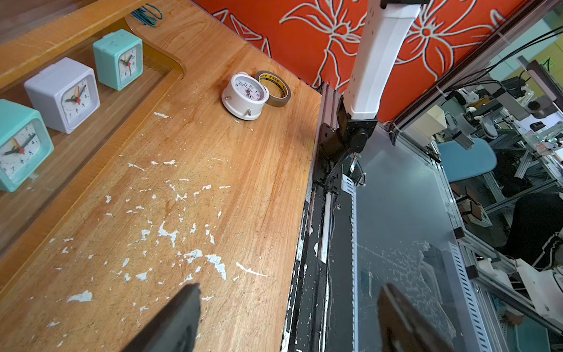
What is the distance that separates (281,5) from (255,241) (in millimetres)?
614

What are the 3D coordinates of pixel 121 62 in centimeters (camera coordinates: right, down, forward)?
(-22.2, -14.9, 33.0)

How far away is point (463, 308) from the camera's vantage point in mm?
549

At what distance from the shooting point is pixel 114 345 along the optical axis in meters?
0.25

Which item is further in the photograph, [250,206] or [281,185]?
[281,185]

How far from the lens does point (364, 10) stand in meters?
0.62

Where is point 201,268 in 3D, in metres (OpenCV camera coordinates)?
(-0.102, 0.109, 0.319)

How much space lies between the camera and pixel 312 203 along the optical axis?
1.562 feet

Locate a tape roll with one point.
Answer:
(276, 88)

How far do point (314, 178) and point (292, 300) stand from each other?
228 millimetres

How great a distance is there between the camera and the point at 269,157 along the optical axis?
47.9 cm

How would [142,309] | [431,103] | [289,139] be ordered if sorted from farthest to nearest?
1. [431,103]
2. [289,139]
3. [142,309]

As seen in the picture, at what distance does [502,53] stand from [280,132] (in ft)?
2.17

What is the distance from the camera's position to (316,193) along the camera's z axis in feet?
1.63

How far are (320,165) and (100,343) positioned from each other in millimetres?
431

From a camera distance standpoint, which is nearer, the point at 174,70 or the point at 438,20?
the point at 174,70

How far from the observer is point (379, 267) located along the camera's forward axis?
18.89 inches

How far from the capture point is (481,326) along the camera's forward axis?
551 millimetres
